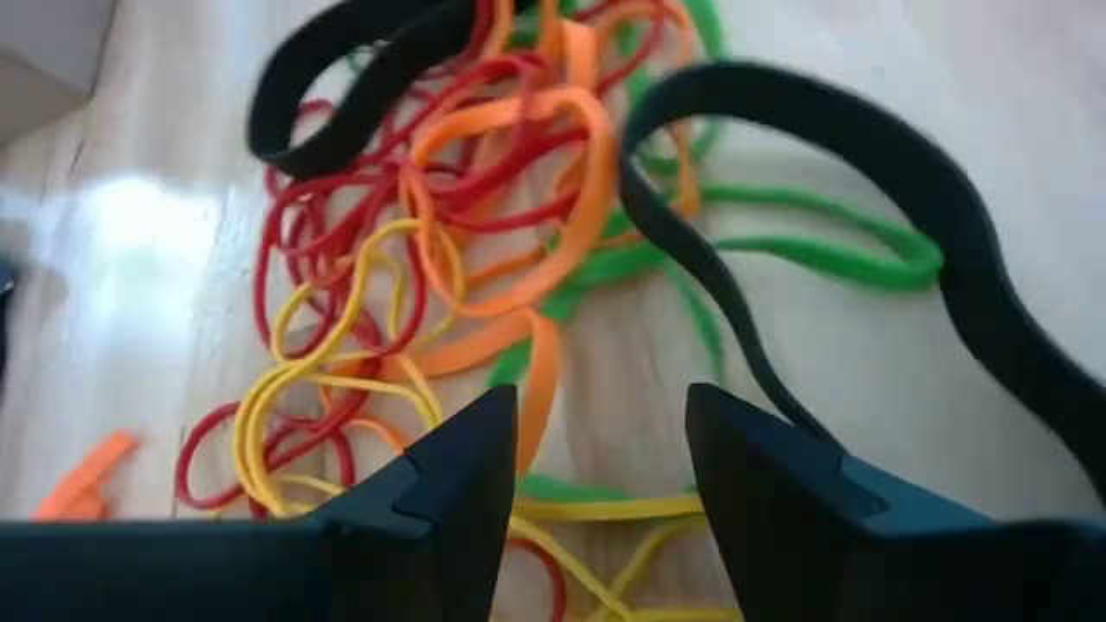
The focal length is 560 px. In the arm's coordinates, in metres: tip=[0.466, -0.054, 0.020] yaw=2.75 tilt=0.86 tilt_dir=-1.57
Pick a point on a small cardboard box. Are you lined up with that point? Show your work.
Small cardboard box: at (52, 28)
Spot straight below the gripper: (623, 423)
Offset right in the picture ≈ -0.251 m
Offset up in the picture ≈ 0.199 m
Picture right, in the arm's axes = (cos(yaw), sin(yaw)) = (cos(2.75), sin(2.75)) = (-0.924, 0.382)
Picture up, in the arm's axes = (-sin(yaw), cos(yaw)) = (-0.382, -0.924)
Move = offset right × picture right + offset up × picture up = -0.251 × (-0.924, 0.382) + 0.199 × (-0.382, -0.924) = (0.156, -0.280) m
New position = tip + move = (0.466, -0.054) + (0.156, -0.280) = (0.622, -0.334) m
Length of the move = √(0.156² + (-0.280)²) = 0.321 m
Lined up (within 0.02 m)? 0.321 ≥ 0.02, so no
